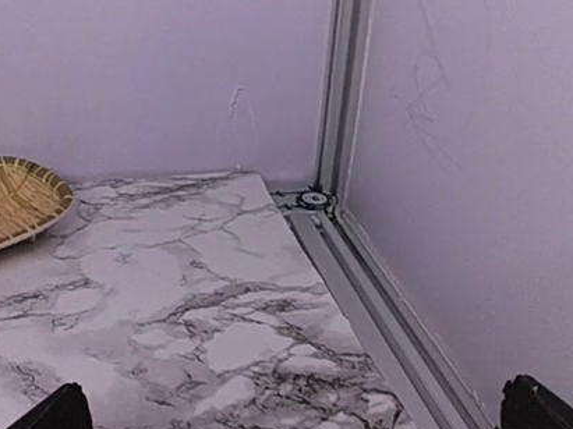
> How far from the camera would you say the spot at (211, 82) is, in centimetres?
47.0 cm
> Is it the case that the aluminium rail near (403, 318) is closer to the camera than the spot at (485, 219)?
no
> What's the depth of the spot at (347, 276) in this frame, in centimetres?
40.9 cm
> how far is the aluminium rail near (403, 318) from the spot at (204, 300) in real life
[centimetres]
15.6 cm
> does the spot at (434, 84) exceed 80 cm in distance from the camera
no
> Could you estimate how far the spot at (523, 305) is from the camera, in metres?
0.275 m
